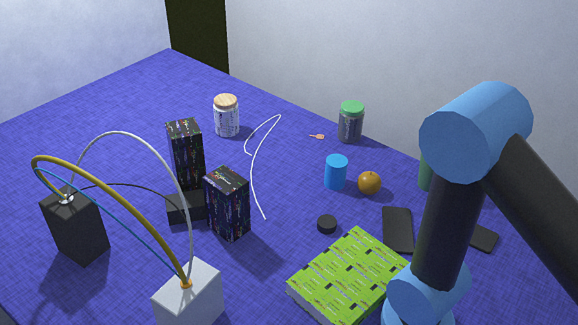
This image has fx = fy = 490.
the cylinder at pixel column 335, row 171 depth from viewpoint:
1.185 metres
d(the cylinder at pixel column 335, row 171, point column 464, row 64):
0.585 metres
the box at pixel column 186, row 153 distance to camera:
1.095 metres
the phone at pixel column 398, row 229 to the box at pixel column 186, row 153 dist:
0.513 metres
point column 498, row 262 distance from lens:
1.061 metres
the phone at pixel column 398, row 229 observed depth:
1.116 metres
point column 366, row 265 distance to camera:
1.004 metres
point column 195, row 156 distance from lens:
1.110 metres
